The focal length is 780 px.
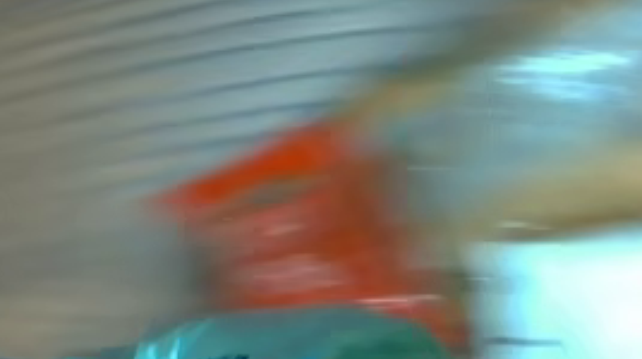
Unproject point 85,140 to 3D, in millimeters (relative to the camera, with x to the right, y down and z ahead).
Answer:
(-83, -14, 266)

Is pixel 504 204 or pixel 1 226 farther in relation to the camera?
pixel 1 226

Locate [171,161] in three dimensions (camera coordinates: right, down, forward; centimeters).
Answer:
(-5.2, -0.6, 26.5)

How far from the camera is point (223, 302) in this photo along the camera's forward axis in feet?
0.883

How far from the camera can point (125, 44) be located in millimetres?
262

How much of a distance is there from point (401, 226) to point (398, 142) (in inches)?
1.07

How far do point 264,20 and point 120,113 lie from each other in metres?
0.059

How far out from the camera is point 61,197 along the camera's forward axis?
0.269 meters

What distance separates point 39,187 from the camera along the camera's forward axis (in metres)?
0.269

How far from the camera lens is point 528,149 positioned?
0.246 meters

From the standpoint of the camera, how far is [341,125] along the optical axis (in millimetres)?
258

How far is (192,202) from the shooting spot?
0.872 feet

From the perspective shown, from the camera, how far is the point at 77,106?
26.5 cm

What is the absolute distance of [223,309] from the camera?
0.270m

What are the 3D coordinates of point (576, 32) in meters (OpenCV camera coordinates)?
(0.078, -0.045, 0.247)

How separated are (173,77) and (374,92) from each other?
68 mm

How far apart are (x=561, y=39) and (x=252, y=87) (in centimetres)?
9.9

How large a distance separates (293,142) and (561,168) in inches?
3.31

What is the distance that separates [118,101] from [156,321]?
0.259 ft
